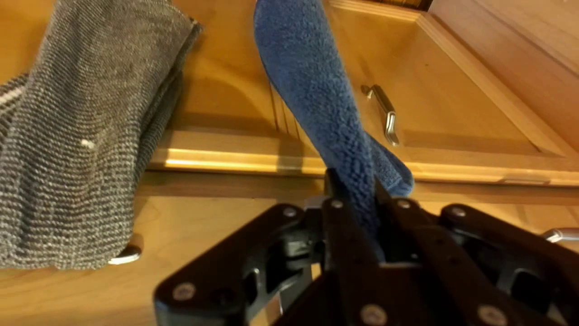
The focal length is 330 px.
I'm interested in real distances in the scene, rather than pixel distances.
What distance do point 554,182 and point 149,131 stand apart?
0.481 meters

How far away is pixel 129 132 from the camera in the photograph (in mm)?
225

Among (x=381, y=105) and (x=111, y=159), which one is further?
(x=381, y=105)

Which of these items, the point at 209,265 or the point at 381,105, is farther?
the point at 381,105

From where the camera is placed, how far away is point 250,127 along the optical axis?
372 millimetres

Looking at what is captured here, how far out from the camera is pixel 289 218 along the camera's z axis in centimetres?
11.7

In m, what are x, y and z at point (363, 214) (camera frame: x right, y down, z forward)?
(0.031, 0.022, 0.143)

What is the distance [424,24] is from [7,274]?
33.07 inches

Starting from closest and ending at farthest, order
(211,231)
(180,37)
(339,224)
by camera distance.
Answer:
(339,224) → (211,231) → (180,37)

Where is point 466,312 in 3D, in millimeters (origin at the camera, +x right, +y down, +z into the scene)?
(37, 31, 71)

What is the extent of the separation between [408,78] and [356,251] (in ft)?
1.716

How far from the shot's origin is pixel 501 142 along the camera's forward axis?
467 mm

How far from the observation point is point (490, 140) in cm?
46.4

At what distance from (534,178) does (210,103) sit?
1.341ft

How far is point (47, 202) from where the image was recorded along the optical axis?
201 millimetres

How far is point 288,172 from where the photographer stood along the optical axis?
0.331 meters

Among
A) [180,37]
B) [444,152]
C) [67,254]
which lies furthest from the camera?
[444,152]

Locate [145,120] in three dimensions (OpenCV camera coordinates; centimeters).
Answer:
(-12.9, -3.9, 29.4)

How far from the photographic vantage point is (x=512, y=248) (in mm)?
102

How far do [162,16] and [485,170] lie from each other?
410 millimetres

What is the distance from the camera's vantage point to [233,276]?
90 mm

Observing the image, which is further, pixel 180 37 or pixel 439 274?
pixel 180 37

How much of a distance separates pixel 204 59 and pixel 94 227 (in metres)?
0.315
